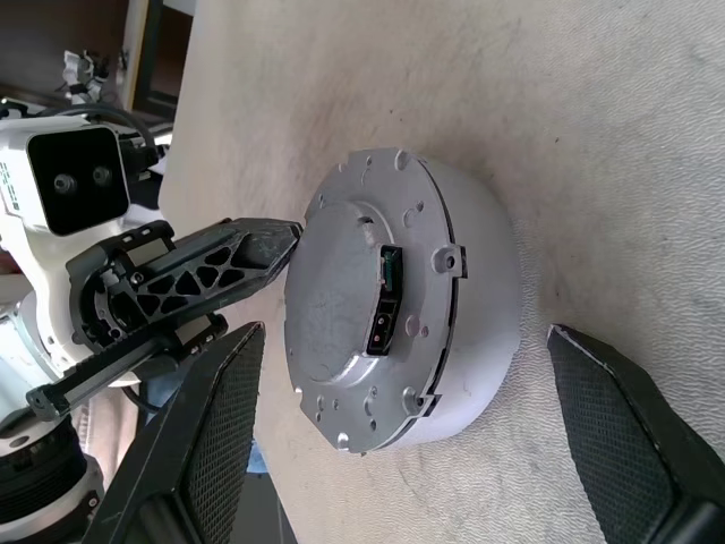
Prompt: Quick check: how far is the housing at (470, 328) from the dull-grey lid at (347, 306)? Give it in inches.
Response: Estimated: 1.3 in.

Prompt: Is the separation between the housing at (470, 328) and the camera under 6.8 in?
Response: yes

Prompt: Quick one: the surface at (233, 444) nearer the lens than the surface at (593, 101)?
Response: yes

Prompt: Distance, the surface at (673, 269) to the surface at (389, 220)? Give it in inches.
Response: It comes to 2.5 in.

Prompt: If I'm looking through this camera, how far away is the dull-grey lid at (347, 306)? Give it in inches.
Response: It's 4.7 in away.

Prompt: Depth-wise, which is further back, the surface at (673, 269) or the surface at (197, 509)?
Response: Farther: the surface at (673, 269)

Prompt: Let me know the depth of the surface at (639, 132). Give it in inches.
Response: Approximately 3.9 in.

